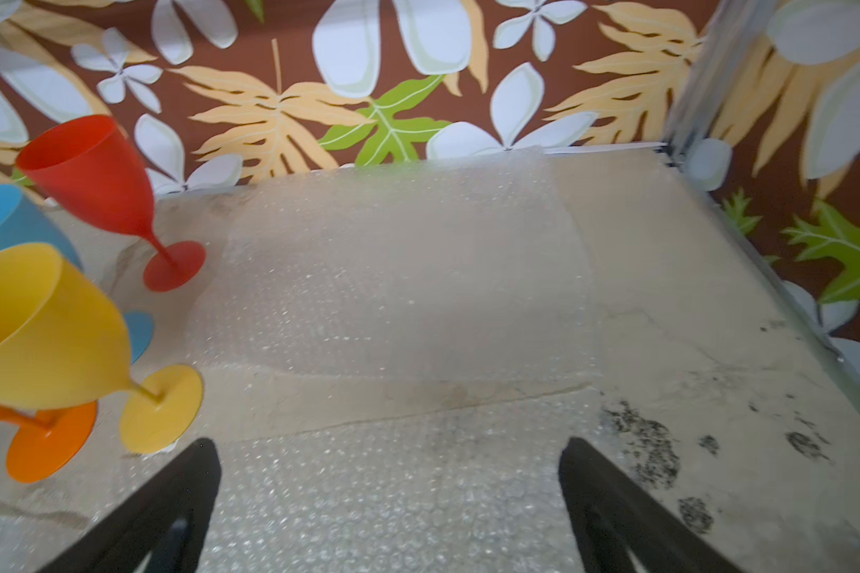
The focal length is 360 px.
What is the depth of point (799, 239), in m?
0.355
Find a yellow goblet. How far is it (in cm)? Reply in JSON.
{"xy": [18, 335], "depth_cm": 18.5}
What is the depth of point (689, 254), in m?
0.353
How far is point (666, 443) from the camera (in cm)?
25.6
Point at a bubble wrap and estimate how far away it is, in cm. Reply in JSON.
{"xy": [404, 272], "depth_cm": 38.6}
